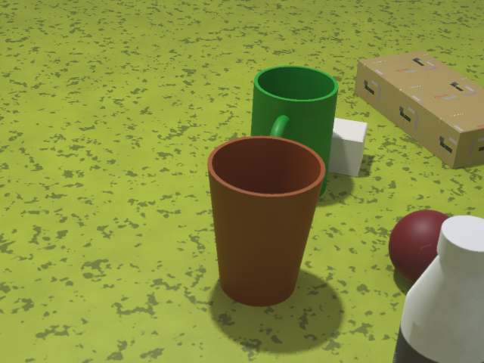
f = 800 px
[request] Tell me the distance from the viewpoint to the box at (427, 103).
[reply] 78.0 cm.
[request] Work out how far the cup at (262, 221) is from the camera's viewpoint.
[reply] 52.2 cm.
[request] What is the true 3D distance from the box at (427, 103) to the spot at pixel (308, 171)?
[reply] 26.2 cm.
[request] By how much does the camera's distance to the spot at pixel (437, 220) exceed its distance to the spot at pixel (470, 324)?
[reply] 18.9 cm.
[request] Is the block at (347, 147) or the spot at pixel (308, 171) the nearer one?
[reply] The spot at pixel (308, 171).
